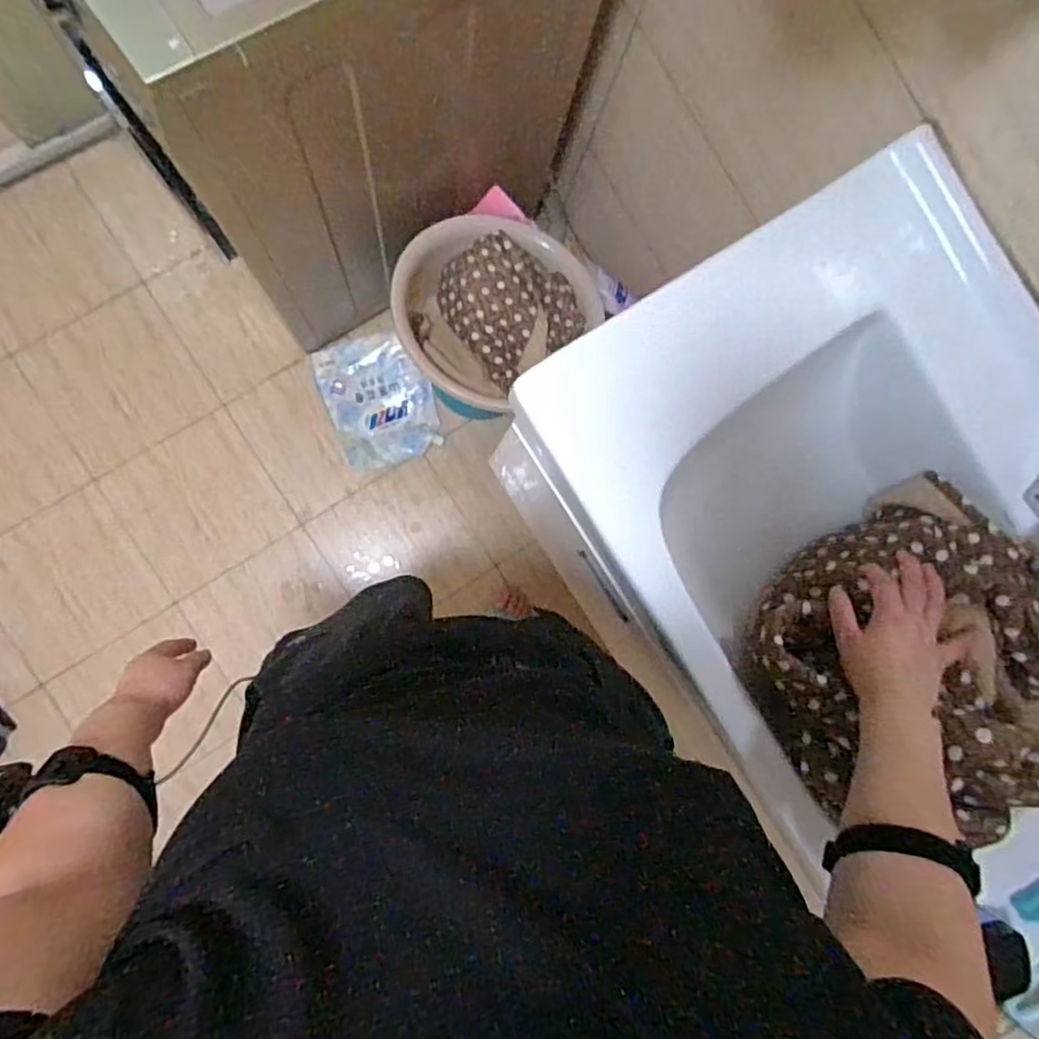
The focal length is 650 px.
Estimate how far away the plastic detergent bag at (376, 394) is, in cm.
140.6
